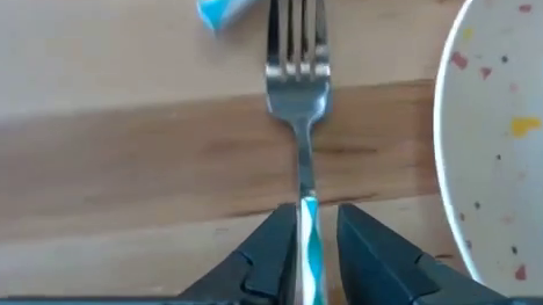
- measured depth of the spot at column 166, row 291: 12.7 centimetres
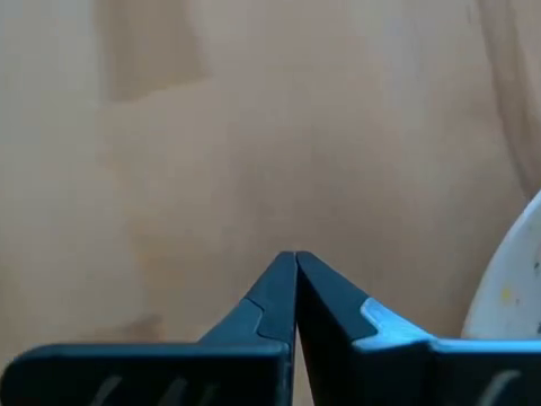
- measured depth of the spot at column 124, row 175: 11.7 centimetres
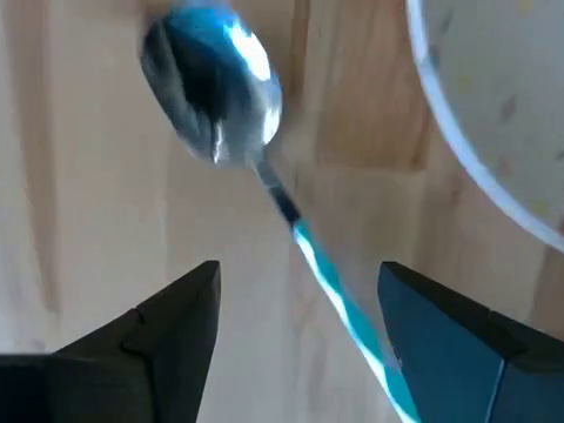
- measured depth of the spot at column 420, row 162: 12.8 centimetres
